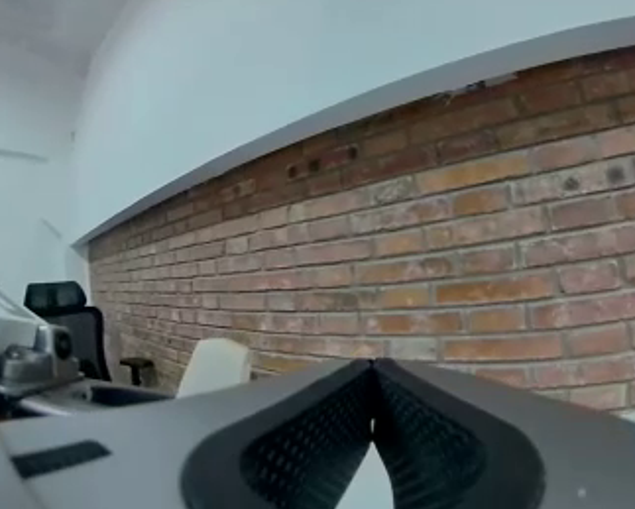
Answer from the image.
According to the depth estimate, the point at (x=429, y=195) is 57 centimeters from the camera.
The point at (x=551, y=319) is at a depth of 43 centimeters.
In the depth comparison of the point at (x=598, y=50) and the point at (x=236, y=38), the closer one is the point at (x=598, y=50).
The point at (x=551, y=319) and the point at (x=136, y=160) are 150 centimeters apart.
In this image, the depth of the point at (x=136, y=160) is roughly 118 centimeters.
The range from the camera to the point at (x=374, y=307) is 66 centimeters.
